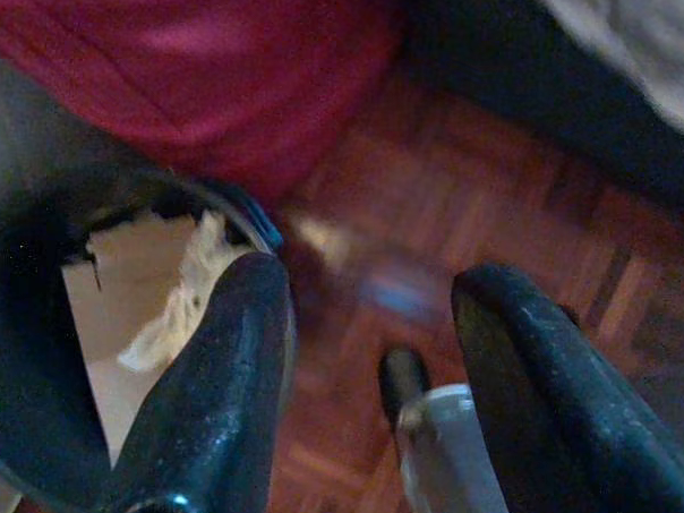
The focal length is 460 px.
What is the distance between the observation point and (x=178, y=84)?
32.8 cm

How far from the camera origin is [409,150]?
667 millimetres

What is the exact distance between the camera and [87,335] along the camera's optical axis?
466mm

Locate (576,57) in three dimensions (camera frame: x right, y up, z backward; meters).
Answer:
(0.226, 0.192, -0.433)

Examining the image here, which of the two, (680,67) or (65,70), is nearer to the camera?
(65,70)

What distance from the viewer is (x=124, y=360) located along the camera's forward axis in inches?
18.30

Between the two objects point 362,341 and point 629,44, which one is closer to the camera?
point 629,44

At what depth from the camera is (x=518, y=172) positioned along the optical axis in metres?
0.662

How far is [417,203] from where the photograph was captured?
26.10 inches

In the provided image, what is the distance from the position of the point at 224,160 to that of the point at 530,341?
1.382 ft

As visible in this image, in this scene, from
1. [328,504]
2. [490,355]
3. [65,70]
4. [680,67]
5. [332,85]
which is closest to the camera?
[490,355]

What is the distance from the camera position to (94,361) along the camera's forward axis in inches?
18.22

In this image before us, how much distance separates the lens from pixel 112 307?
0.471 meters

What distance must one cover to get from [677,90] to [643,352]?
400 millimetres

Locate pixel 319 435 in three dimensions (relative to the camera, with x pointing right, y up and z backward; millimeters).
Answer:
(-32, -259, -653)

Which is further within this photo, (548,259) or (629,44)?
(548,259)

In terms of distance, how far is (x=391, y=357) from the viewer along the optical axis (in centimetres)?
64.0

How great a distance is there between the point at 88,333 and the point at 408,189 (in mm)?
448

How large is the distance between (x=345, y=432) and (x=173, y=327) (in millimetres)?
313

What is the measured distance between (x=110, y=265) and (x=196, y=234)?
4.50 inches

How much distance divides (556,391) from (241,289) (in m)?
0.053

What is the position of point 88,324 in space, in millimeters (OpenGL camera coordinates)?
(-264, -71, -468)

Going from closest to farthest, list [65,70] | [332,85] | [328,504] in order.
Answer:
[65,70], [332,85], [328,504]
